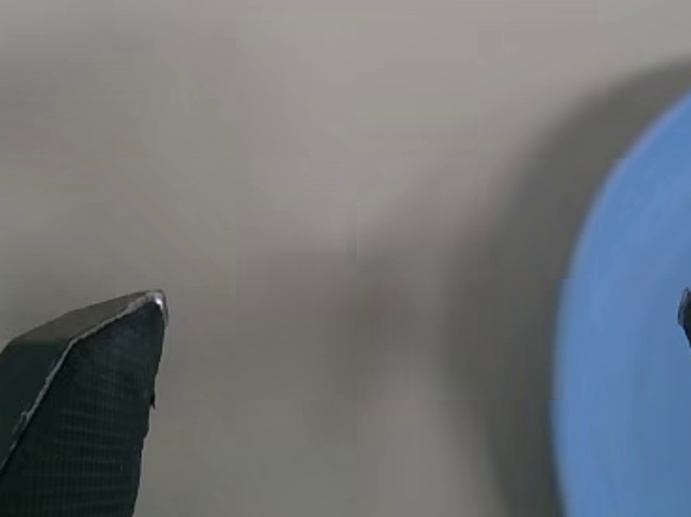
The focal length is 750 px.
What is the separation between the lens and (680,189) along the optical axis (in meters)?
0.163

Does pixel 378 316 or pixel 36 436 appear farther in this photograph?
pixel 378 316

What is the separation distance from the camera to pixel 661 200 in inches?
6.33

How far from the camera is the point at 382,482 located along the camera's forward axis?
0.137 metres

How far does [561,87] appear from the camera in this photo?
18.0 centimetres

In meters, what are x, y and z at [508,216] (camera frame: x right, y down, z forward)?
(0.036, -0.009, 0.164)

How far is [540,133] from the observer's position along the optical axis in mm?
174

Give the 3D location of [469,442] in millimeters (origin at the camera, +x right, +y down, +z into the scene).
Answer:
(23, 35, 142)

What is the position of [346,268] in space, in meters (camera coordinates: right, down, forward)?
(0.000, 0.002, 0.155)

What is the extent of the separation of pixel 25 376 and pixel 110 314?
1.7 centimetres

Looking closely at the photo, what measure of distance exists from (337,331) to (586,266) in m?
0.052

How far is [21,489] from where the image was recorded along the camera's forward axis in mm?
64

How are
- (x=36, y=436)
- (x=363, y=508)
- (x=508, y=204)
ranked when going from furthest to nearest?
(x=508, y=204) > (x=363, y=508) > (x=36, y=436)

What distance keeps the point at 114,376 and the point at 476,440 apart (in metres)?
0.080

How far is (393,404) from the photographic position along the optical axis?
0.144m

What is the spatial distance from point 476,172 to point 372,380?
0.054 metres

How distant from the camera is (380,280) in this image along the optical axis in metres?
0.155

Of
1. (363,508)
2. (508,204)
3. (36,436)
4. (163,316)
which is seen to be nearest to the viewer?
(36,436)

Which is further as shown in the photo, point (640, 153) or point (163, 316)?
point (640, 153)

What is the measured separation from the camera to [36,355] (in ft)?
0.240

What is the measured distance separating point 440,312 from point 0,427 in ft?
0.332

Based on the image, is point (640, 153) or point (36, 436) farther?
point (640, 153)

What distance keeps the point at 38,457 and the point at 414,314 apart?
9.6cm
